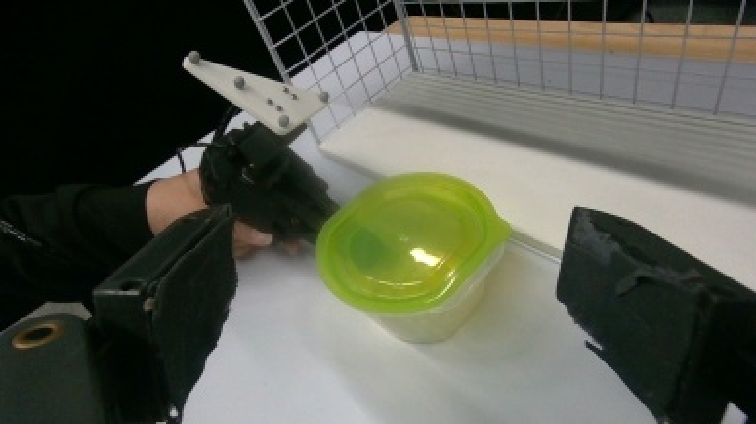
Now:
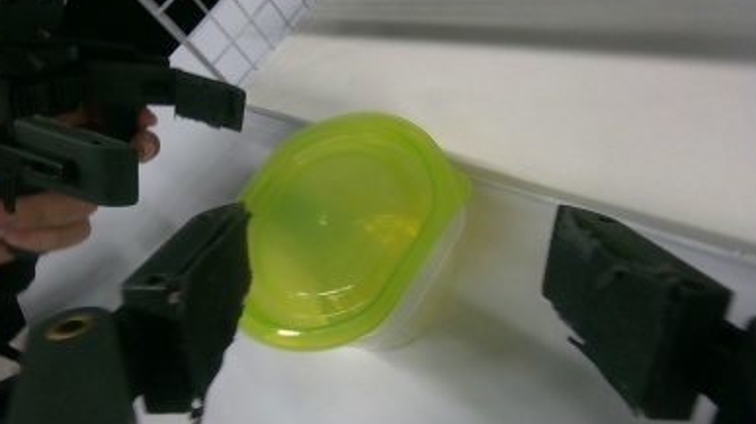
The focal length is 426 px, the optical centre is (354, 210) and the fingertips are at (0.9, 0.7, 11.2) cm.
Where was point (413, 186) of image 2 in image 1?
[466, 229]
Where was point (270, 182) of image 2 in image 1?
[360, 208]
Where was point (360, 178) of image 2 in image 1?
[428, 217]
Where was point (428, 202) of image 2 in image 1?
[479, 238]
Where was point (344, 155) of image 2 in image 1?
[419, 199]
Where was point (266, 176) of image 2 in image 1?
[358, 204]
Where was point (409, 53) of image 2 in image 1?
[465, 141]
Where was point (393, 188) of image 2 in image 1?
[452, 227]
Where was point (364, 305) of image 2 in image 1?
[414, 297]
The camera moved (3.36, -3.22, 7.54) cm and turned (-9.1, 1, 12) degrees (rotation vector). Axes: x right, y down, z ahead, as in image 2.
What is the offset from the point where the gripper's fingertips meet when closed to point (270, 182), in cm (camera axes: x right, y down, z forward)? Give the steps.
Same point in image 1: (360, 208)
Lens distortion: small
Without the rotation = (360, 208) rotated by (9.1, -1, -12) degrees = (345, 140)
Parallax in x = 345 - 270 = 75 px
Pixels from centre = 345 - 354 = -9 px
Depth = (focal length · move right - pixels from centre · move ahead) / parallax = (426 · 3.36 - (-9) · 7.54) / 75 = (1431.36 - (-67.86)) / 75 = 1499.22 / 75 = 20.0 cm
Right of the camera = (x - centre x) · depth / focal length = (270 - 354) · 20.0 / 426 = -3.9 cm
Down from the camera = (y - centre y) · depth / focal length = (182 - 210) · 20.0 / 426 = -1.3 cm
Offset = (right, down, depth) - fingertips = (-3.9, -1.3, 20.0) - (0.9, 0.7, 11.2) = (-4.8, -2.0, 8.8) cm
Is that point where the fingertips would close? no
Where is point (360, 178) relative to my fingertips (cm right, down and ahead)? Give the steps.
Same point in image 1: (428, 217)
Lens distortion: small
Without the rotation = (428, 217) rotated by (9.1, -1, -12) degrees = (414, 134)
Parallax in x = 414 - 360 = 54 px
Pixels from centre = 414 - 354 = 60 px
Depth = (focal length · move right - pixels from centre · move ahead) / parallax = (426 · 3.36 - 60 · 7.54) / 54 = (1431.36 - 452.4) / 54 = 978.96 / 54 = 18.1 cm
Right of the camera = (x - centre x) · depth / focal length = (360 - 354) · 18.1 / 426 = 0.3 cm
Down from the camera = (y - centre y) · depth / focal length = (178 - 210) · 18.1 / 426 = -1.4 cm
Offset = (right, down, depth) - fingertips = (0.3, -1.4, 18.1) - (0.9, 0.7, 11.2) = (-0.6, -2.1, 6.9) cm
Is that point where the fingertips would close? no
